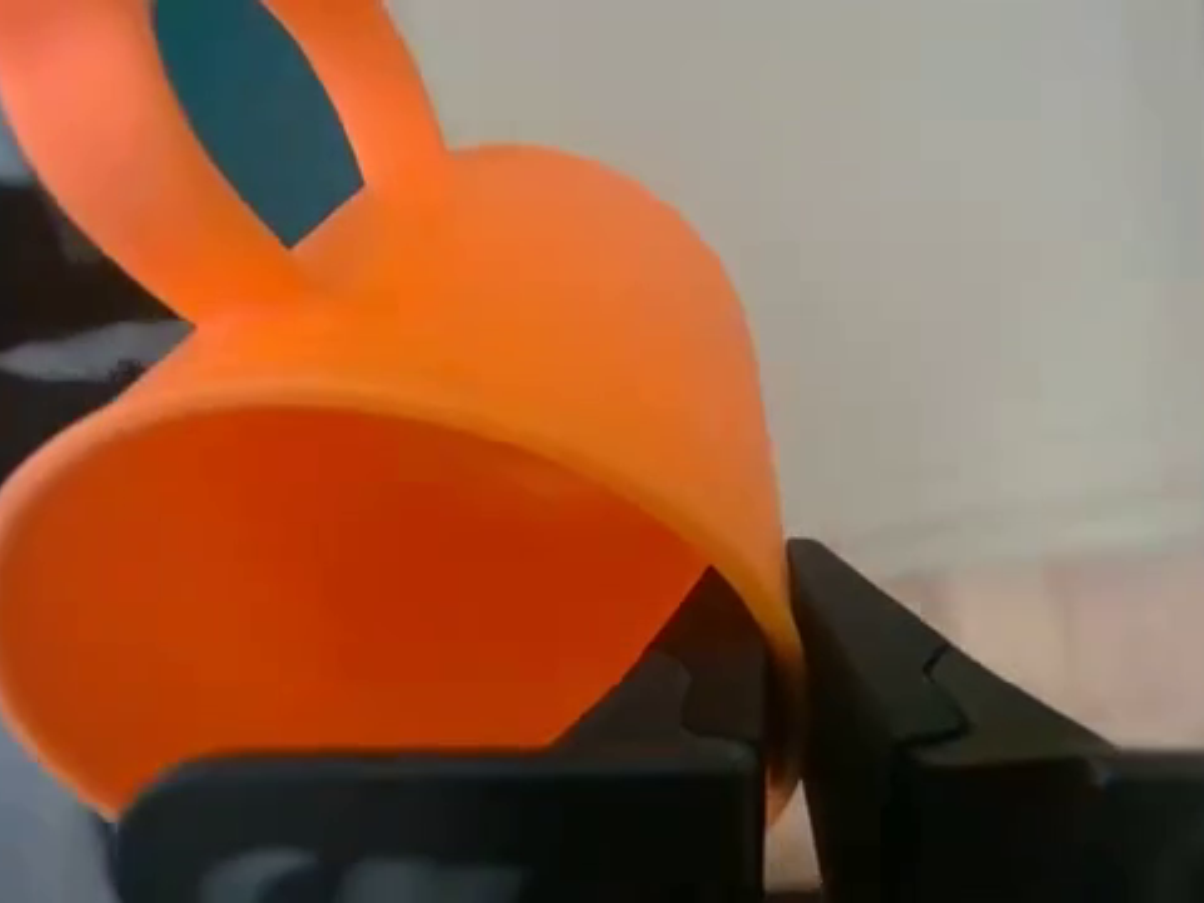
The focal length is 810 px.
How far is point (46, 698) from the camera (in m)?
0.093
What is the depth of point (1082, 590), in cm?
34.4
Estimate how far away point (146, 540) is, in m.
0.102
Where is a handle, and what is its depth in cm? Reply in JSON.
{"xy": [141, 189], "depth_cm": 7.6}
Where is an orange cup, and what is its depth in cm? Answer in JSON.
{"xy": [364, 543], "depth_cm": 13.6}
